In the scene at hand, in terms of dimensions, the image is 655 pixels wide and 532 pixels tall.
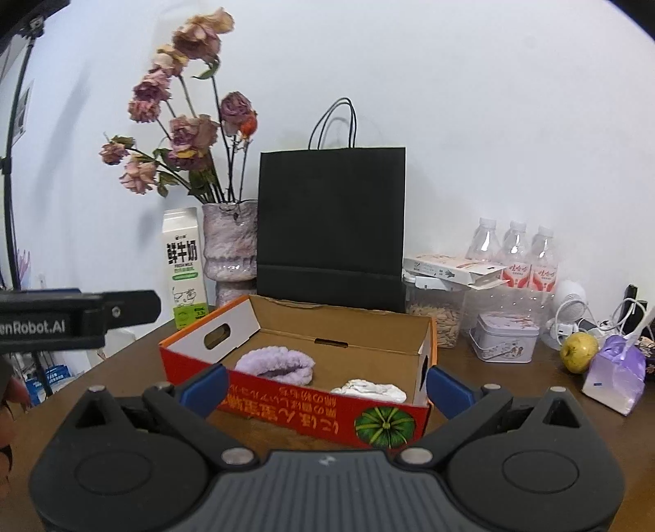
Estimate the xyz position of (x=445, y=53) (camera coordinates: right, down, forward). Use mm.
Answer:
(229, -474, 421)

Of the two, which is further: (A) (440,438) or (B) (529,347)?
(B) (529,347)

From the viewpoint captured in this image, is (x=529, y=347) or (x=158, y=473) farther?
(x=529, y=347)

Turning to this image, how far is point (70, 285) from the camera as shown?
36.54 inches

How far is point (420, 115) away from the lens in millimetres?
483

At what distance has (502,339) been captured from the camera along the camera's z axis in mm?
431

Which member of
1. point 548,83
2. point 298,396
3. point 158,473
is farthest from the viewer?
point 548,83

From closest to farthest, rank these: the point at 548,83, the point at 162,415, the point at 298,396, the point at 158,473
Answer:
the point at 158,473 < the point at 162,415 < the point at 298,396 < the point at 548,83

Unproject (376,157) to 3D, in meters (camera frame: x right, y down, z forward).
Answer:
(0.072, -0.209, 0.423)

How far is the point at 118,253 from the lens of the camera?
78.7 cm

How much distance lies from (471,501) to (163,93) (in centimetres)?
56.0

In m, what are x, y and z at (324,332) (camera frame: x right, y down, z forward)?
(-0.007, 0.062, 0.517)

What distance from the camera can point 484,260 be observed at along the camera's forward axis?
0.509m

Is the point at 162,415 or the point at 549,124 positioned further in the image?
the point at 549,124

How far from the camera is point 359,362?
46.3cm

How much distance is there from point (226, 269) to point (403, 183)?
1.121 ft

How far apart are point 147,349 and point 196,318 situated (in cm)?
12.4

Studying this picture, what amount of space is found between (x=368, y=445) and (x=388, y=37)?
692 millimetres

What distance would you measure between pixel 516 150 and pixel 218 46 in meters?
0.536

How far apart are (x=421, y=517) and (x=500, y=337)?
0.473 metres

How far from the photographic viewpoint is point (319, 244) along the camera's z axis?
19.50 inches

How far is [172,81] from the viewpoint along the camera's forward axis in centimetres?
56.8

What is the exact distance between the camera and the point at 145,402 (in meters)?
0.074
